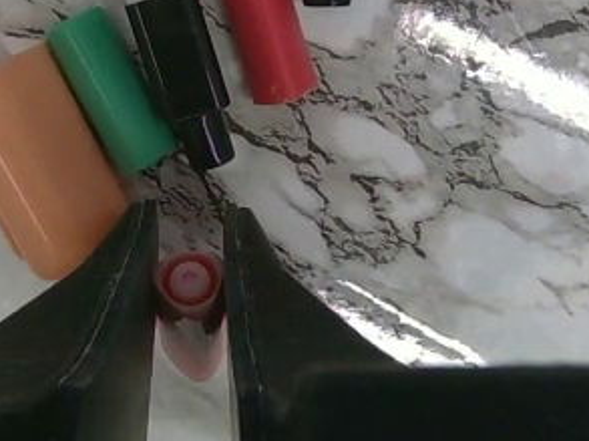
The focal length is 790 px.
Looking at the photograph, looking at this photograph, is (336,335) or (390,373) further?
(336,335)

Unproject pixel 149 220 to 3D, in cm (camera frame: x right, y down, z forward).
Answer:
(-2.5, 0.0, 13.8)

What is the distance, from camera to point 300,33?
0.143 meters

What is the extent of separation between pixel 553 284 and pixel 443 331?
25mm

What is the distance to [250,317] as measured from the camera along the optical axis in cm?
9.4

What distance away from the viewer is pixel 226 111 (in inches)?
6.01

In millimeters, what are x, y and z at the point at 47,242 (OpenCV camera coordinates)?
(-43, 4, 136)

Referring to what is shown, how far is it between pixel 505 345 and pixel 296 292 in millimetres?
88

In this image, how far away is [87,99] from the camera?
0.139 metres

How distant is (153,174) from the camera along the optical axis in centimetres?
15.5

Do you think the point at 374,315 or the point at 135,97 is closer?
the point at 135,97

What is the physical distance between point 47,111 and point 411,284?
0.082 m

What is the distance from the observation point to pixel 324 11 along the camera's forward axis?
14.9 cm

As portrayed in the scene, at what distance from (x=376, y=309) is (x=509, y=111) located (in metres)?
0.049

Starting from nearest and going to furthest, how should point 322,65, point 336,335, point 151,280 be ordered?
point 336,335, point 151,280, point 322,65

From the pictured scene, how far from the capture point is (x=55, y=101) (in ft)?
0.442

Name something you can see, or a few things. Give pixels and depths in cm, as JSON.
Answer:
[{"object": "small pinkish-red pen cap", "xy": [187, 282], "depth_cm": 13.1}]

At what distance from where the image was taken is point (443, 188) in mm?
163
